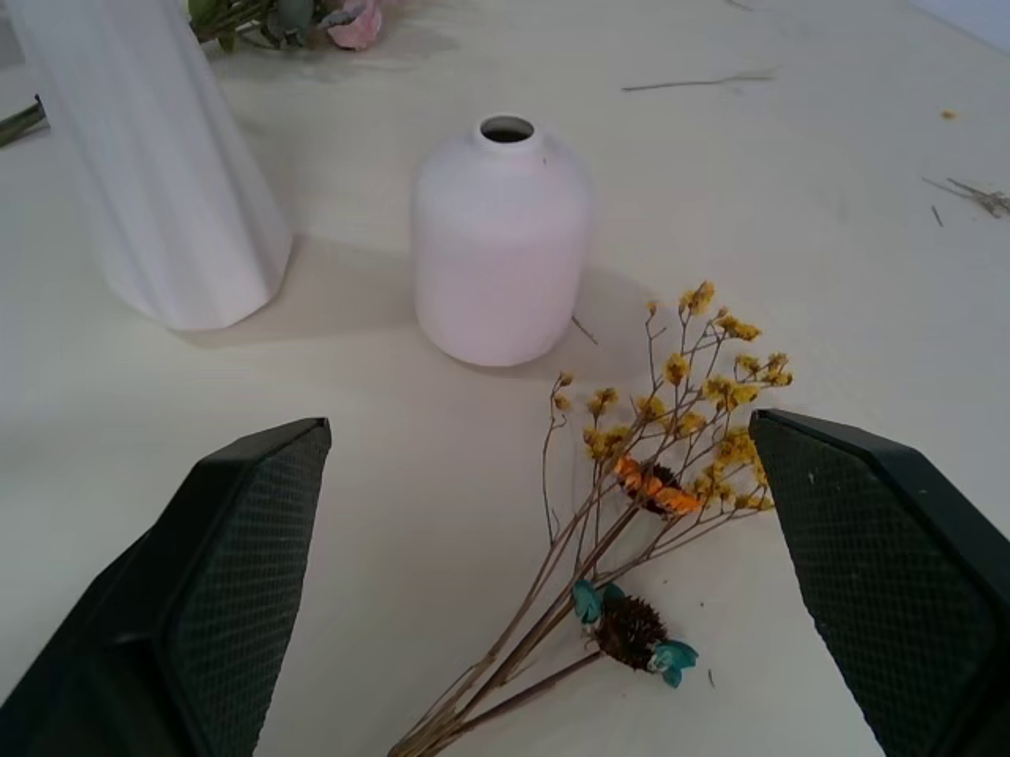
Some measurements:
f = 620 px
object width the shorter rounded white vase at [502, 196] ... 0.07 meters.
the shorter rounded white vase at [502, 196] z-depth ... 0.23 meters.
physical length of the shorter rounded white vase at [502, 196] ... 0.10 meters.
